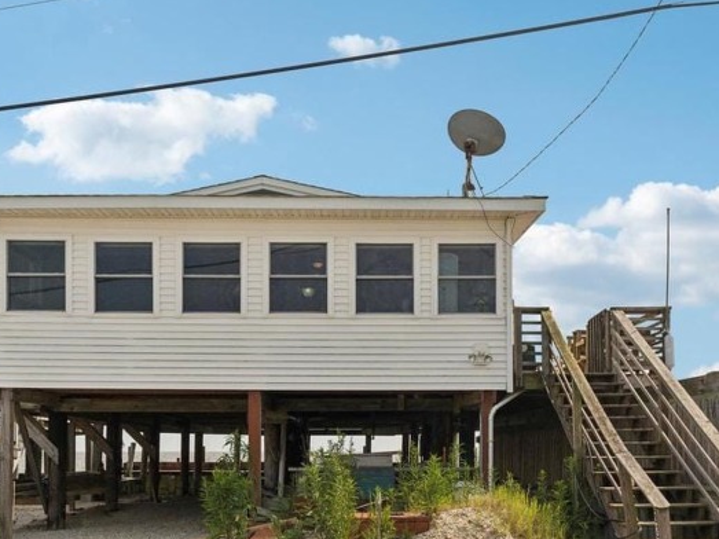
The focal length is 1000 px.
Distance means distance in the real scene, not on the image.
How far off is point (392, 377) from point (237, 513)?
3296mm

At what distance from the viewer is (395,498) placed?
41.1 feet

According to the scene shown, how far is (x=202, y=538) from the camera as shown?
14241mm

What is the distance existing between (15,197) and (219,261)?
3011mm

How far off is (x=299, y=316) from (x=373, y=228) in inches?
67.1

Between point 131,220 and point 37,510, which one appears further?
point 37,510

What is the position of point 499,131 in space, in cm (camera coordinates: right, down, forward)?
(225, -221, 1614)

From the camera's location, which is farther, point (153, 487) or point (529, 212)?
point (153, 487)

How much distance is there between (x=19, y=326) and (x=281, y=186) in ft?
14.2

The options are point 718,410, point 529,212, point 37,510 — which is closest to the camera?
point 718,410

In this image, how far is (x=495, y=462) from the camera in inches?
881

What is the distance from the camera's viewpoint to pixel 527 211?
14.4 m

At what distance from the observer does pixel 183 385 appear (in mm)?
14581

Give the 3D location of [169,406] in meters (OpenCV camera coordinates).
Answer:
(-3.01, 2.17, 15.76)

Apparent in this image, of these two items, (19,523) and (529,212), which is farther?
(19,523)

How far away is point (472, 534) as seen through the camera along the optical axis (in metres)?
11.1

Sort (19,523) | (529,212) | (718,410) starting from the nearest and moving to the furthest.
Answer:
(718,410) → (529,212) → (19,523)

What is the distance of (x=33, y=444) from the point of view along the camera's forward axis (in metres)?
17.9

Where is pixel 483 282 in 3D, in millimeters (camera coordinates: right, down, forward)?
(1845, 197, 14912)

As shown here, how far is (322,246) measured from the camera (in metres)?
14.9

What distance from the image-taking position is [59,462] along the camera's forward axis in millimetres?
16828

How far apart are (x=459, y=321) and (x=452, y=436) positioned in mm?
3923

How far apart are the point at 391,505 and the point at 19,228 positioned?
23.0 feet
